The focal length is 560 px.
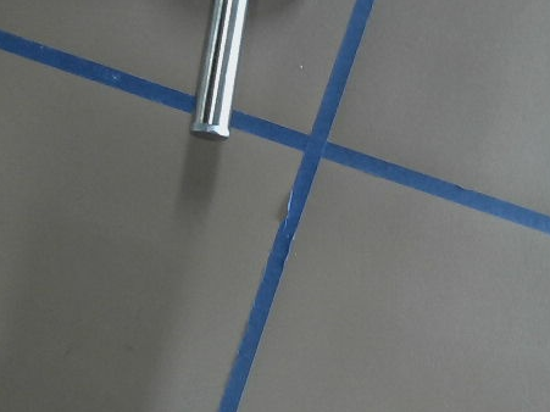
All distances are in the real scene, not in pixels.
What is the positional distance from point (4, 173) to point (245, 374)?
0.172 metres

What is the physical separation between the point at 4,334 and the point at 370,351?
20.0 centimetres

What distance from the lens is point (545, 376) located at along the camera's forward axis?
329 millimetres

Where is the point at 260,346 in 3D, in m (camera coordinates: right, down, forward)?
(-0.008, 0.078, 0.319)

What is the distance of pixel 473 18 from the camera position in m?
0.322

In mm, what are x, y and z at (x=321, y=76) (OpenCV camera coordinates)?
(26, -74, 318)

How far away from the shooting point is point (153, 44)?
1.025 feet

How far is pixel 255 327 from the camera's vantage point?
319 mm

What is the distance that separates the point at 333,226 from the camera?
1.051 feet

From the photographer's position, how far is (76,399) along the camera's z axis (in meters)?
0.314

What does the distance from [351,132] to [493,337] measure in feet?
0.470

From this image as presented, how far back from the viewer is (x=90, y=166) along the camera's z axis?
0.312 meters

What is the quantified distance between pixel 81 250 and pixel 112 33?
12.1 centimetres

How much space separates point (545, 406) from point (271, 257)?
181 millimetres

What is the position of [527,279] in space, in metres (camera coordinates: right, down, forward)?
(0.147, 0.043, 0.327)

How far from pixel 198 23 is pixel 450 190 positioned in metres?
0.173

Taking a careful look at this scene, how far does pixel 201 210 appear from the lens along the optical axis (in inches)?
12.44

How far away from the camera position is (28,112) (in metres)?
0.310
